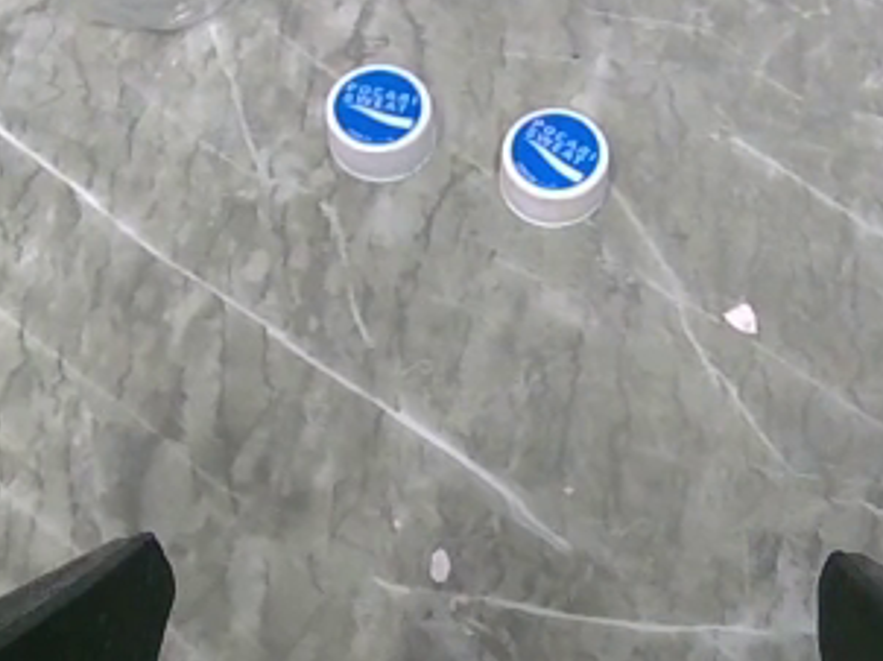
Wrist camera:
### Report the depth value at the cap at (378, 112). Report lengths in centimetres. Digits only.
31.3

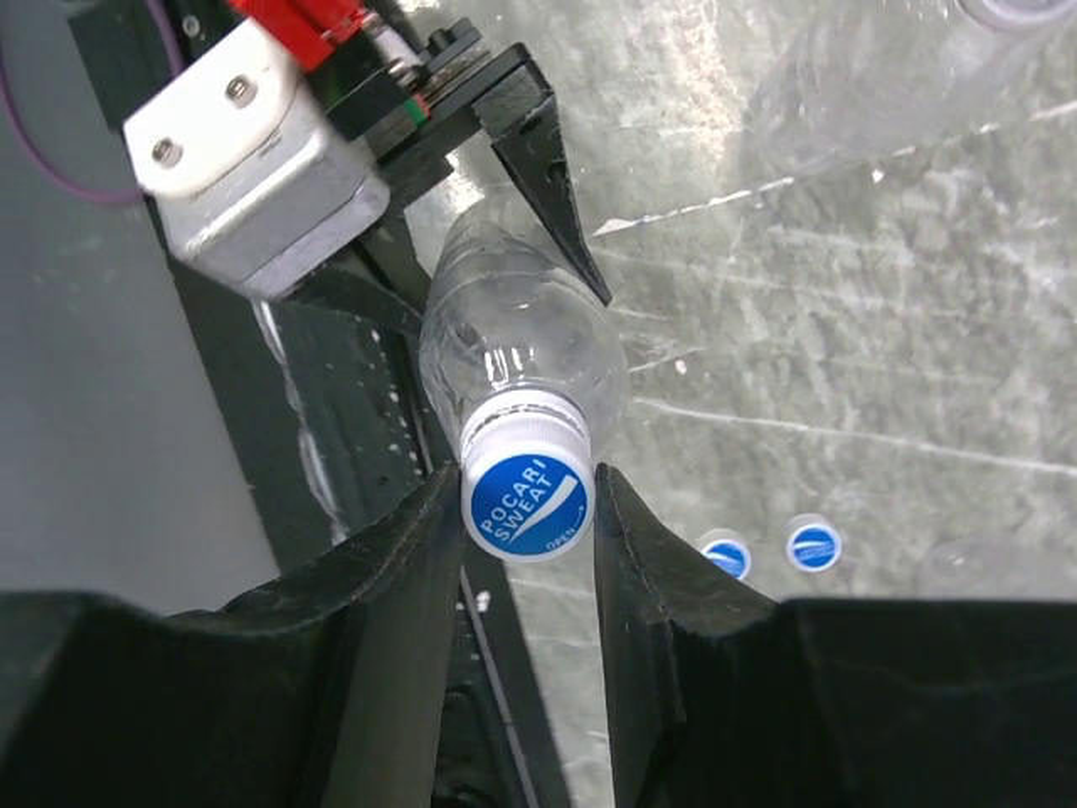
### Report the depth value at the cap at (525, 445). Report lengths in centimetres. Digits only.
13.4

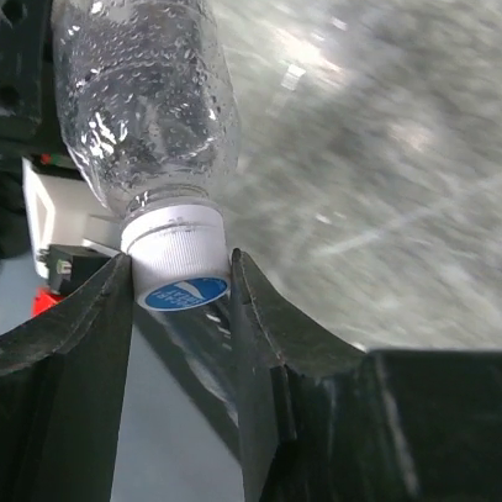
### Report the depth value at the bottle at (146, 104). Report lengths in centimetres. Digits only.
14.3

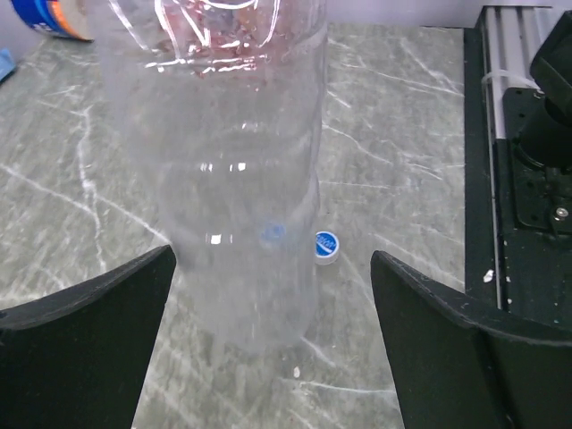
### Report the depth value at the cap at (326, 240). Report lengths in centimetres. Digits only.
33.8

